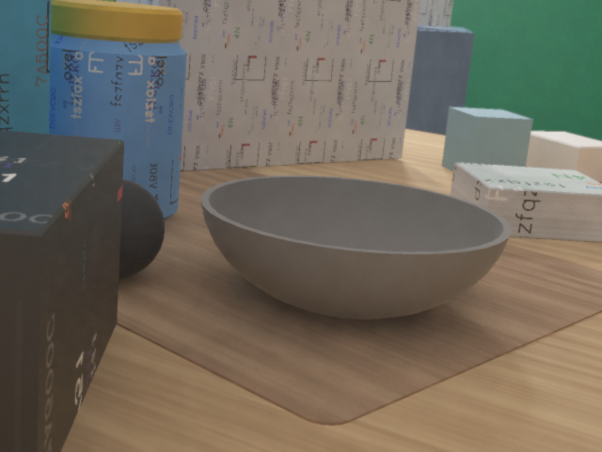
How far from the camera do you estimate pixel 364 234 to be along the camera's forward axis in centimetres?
41.2

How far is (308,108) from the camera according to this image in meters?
0.626

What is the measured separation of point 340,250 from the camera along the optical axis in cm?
30.5

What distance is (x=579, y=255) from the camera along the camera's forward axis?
0.470m

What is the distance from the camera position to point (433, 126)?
2204 mm

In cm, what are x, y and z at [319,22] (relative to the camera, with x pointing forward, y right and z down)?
(61.3, 1.2, -13.5)

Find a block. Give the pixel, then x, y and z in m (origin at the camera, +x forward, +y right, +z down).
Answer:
(565, 153), at (0.671, 0.193, -0.053)

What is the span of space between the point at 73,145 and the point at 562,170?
0.350m

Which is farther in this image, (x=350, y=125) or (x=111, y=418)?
(x=350, y=125)

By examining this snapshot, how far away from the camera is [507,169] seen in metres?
0.543

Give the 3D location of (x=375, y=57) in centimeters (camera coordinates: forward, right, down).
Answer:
(65.2, 5.3, -11.9)

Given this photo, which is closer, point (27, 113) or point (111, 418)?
point (111, 418)

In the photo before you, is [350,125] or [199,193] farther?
[350,125]

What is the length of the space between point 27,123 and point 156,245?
77 millimetres

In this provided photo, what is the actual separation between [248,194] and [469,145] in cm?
28.5

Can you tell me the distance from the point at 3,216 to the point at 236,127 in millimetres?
397

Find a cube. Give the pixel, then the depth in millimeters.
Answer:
[485,137], 639 millimeters

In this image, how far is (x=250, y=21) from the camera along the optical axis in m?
0.579

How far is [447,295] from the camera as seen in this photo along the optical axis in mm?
330
